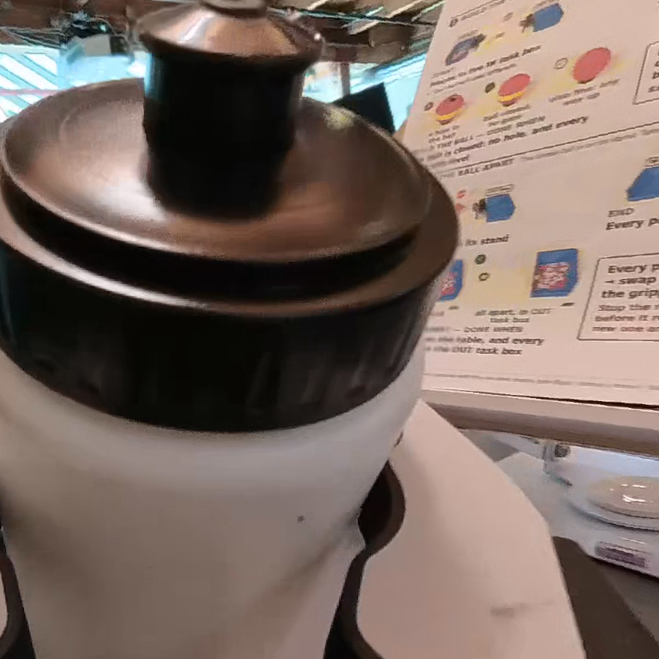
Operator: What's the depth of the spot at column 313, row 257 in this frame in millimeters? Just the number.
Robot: 64
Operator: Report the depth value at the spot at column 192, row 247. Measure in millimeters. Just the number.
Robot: 60
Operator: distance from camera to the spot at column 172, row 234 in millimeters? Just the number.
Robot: 61
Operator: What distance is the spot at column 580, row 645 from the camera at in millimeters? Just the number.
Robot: 76
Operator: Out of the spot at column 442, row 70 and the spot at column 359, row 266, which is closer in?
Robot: spot at column 359, row 266
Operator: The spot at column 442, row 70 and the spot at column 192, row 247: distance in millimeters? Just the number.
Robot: 471
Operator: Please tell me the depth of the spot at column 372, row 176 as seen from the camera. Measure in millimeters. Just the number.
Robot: 80
